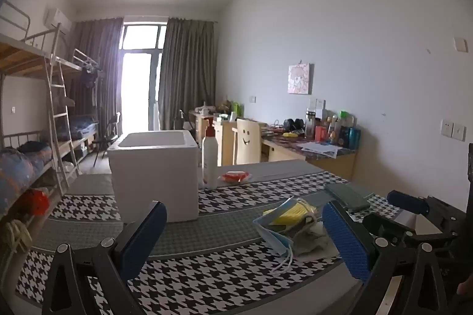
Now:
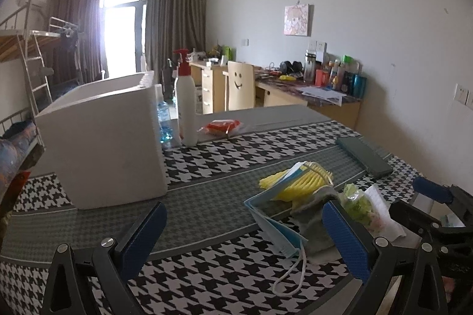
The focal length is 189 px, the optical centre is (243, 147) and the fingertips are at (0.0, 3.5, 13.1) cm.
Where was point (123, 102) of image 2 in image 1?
[175, 154]
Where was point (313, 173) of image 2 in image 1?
[301, 206]
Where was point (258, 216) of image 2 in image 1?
[262, 229]
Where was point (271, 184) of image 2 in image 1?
[270, 212]
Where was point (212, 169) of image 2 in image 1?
[229, 205]
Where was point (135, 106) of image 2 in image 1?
[184, 158]
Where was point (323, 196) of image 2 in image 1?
[303, 218]
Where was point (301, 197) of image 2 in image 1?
[292, 222]
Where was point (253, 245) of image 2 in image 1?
[258, 249]
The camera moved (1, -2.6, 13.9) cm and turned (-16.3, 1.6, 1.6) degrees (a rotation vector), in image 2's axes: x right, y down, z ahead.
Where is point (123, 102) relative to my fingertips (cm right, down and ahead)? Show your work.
In image 1: (175, 154)
Lens distortion: too large to triangulate
Estimated depth: about 17.4 cm
Right of the camera: about -13.3 cm
Down from the camera: about -5.0 cm
Offset = (right, down, depth) - fingertips = (-13.3, -5.0, 17.4) - (0.0, 3.5, 13.1) = (-13.3, -8.5, 4.3) cm
If I closed now, would that point be between the fingertips? no
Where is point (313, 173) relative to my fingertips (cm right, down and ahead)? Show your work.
In image 1: (301, 206)
Lens distortion: too large to triangulate
Estimated depth: about 29.7 cm
Right of the camera: about 11.7 cm
Down from the camera: about 4.4 cm
Offset = (right, down, depth) - fingertips = (11.7, 4.4, 29.7) - (0.0, 3.5, 13.1) = (11.7, 0.9, 16.6) cm
If I closed now, would that point be between the fingertips? no
